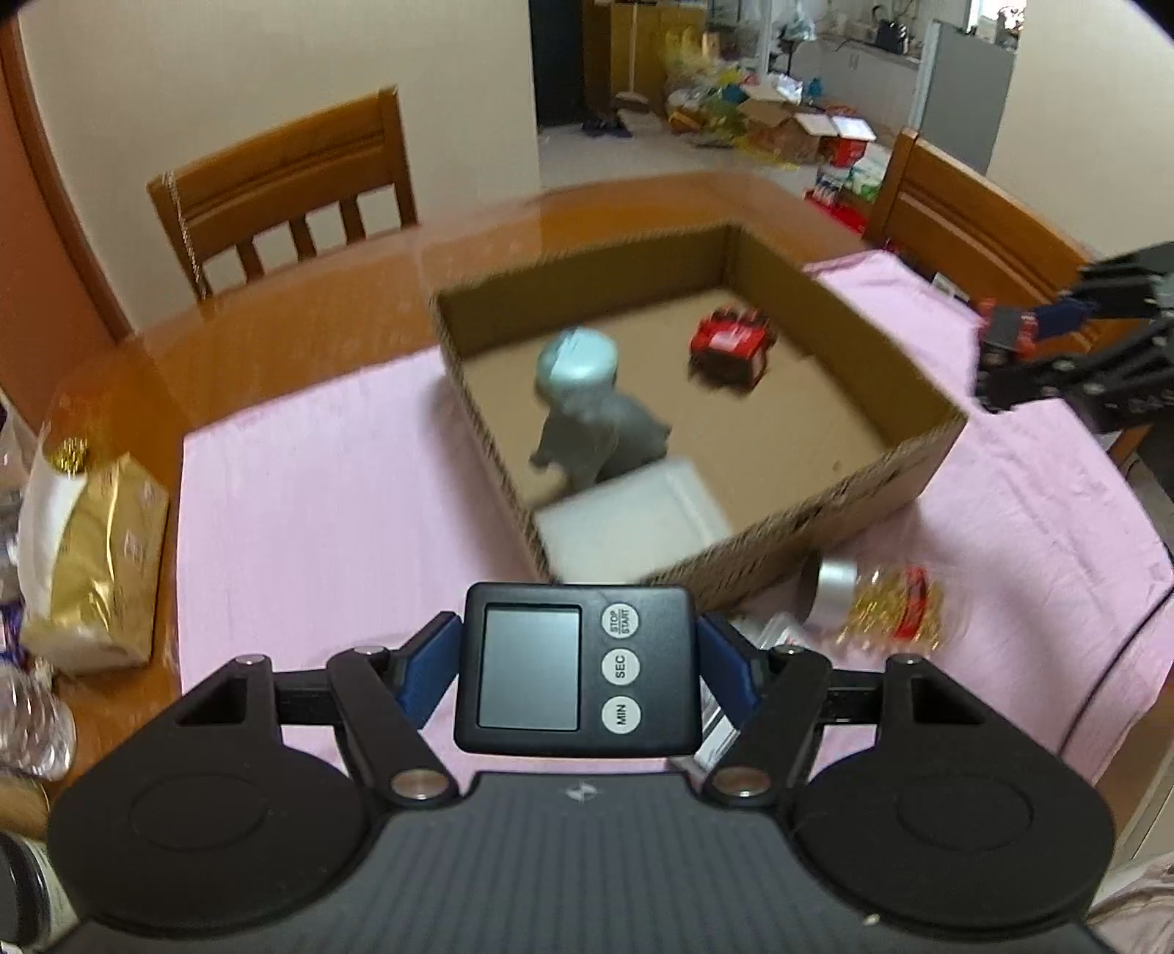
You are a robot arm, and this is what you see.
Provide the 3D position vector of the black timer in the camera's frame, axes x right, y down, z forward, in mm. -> (-4, 41, 121)
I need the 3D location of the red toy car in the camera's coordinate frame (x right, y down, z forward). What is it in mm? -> (96, -96, 332)
